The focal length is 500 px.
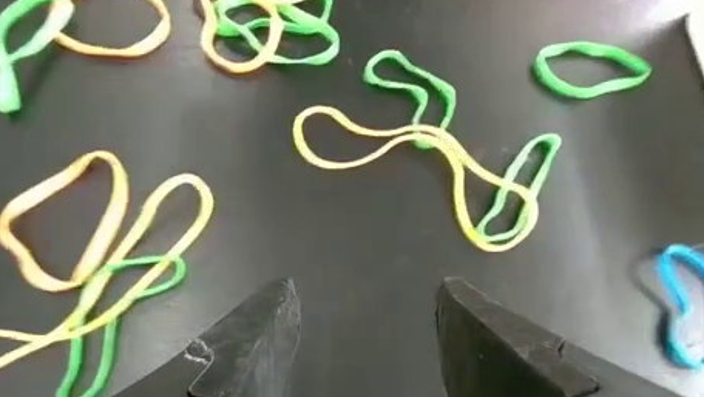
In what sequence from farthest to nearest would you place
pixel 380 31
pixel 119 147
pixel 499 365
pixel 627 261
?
pixel 380 31
pixel 627 261
pixel 119 147
pixel 499 365

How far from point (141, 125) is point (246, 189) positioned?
6.3cm

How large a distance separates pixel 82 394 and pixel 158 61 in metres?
0.170

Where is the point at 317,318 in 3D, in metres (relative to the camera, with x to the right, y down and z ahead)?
(-0.017, 0.056, 0.233)

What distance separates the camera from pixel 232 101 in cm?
26.8

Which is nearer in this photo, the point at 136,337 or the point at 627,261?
the point at 136,337

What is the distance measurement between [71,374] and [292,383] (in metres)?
0.092

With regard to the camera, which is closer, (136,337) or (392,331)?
(136,337)

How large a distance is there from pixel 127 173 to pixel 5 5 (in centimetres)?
12.2

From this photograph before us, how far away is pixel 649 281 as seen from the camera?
27.8 centimetres

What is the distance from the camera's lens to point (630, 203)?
0.296 meters

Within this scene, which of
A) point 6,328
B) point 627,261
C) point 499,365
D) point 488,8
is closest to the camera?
point 499,365

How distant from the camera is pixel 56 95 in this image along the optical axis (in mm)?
249

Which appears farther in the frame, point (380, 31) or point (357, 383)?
point (380, 31)

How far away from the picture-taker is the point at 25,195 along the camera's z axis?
22.2 centimetres

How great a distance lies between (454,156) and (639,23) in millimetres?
188

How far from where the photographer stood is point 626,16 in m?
0.357

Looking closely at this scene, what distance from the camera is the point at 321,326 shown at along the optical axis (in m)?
0.232

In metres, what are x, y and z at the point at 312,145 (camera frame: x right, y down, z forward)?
(-0.021, -0.028, 0.268)

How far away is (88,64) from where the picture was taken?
0.850 feet

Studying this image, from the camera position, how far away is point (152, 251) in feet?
0.749

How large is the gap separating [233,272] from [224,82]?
0.106m

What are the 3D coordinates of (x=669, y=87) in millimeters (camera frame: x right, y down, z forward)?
(206, -72, 339)
